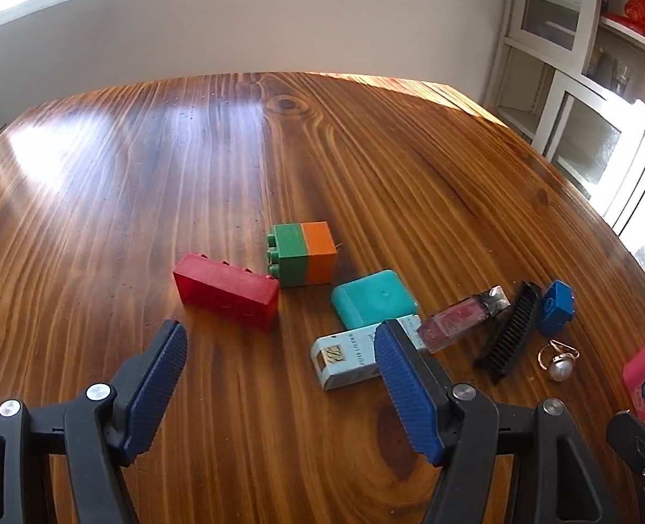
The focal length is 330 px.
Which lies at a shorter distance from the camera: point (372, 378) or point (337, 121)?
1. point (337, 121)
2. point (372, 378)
2
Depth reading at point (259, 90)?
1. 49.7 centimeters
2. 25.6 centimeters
1
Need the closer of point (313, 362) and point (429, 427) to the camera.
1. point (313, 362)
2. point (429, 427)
2
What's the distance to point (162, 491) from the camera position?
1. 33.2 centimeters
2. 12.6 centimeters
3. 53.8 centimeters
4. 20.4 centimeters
2
